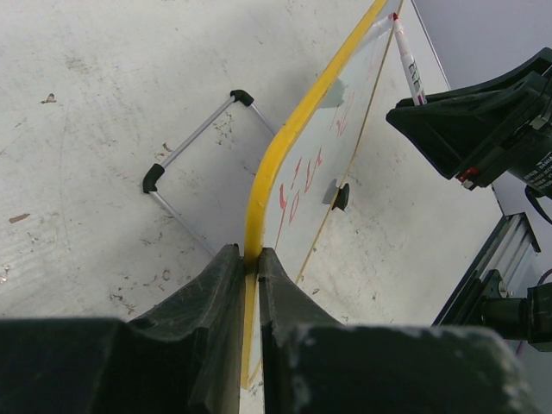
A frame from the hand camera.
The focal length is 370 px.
distance the surface at column 179, row 91 to the surface at column 348, row 321: 299 mm
lens-to-surface at column 179, row 91 distance: 344 mm
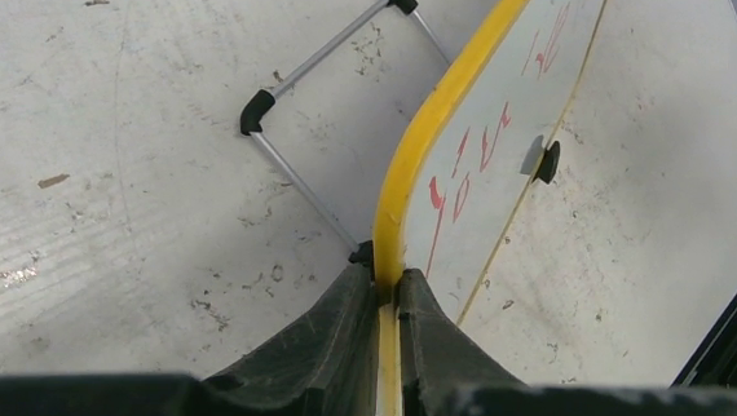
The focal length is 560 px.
distance the surface at column 331, row 78 to the surface at column 710, row 273: 420 mm
lens-to-surface at column 0, row 58 distance: 254 mm
